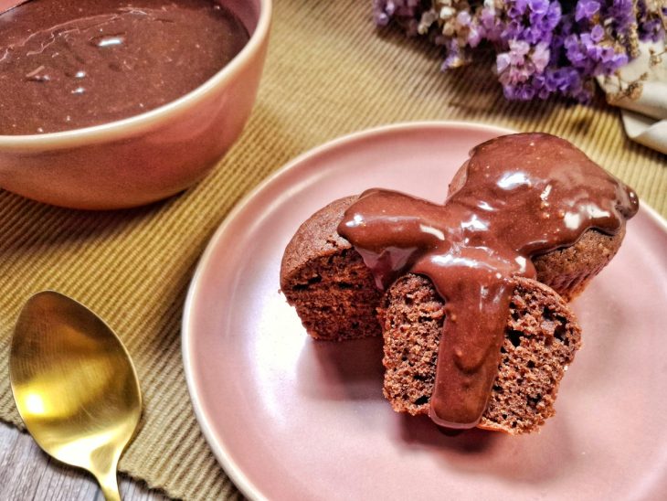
The gold spoon — how wide is it in reality, in cm?
Answer:
4.0
